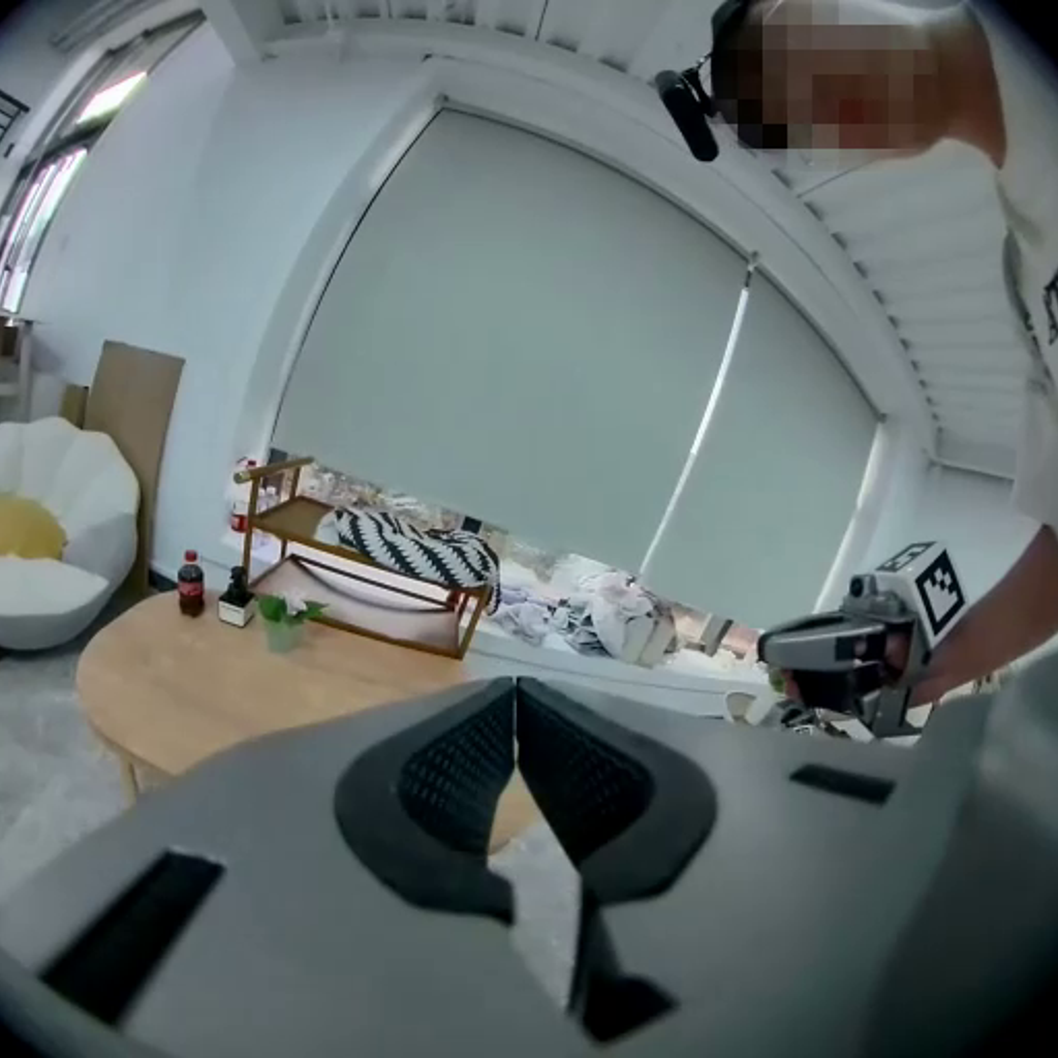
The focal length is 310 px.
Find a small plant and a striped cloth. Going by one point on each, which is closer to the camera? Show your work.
Small plant: pixel (290, 608), depth ≈ 57.3 cm
Striped cloth: pixel (455, 561), depth ≈ 77.5 cm
Compare the depths: 57.3 < 77.5
Closer: small plant
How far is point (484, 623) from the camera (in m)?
1.218
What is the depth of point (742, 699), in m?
1.104
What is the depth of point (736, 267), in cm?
111.8
